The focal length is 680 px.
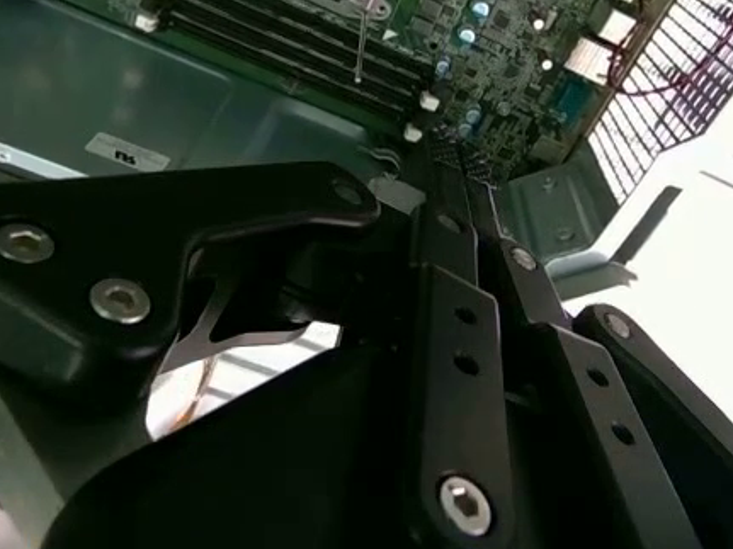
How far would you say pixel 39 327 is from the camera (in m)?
0.070

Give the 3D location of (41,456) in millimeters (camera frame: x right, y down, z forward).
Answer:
(-32, 18, 69)

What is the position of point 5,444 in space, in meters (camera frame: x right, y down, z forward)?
(-0.038, 0.018, 0.073)

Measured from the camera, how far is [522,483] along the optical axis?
80mm

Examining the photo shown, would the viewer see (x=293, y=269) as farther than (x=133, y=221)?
Yes

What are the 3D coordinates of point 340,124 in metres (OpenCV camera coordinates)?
(-0.014, -0.083, 0.369)

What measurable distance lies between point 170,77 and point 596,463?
12.14 inches

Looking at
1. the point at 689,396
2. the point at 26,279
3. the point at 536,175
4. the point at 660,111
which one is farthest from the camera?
the point at 536,175

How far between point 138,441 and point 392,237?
0.190 feet

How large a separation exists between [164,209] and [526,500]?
0.058 m

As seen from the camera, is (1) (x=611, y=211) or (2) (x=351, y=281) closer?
(2) (x=351, y=281)

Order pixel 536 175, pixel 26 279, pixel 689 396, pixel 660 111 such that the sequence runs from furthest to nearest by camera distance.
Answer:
pixel 536 175, pixel 660 111, pixel 689 396, pixel 26 279

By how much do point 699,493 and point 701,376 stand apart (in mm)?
449

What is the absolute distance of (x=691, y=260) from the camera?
1.426ft

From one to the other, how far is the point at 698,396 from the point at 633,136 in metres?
0.191

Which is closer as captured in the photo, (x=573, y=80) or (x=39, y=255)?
(x=39, y=255)

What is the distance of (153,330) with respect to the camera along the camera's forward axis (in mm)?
74

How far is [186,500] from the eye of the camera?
0.063 metres

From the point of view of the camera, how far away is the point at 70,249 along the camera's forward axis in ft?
0.256

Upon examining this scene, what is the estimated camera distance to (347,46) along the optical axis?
0.345 m

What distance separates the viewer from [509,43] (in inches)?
13.30

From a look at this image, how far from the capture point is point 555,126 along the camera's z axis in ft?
1.175
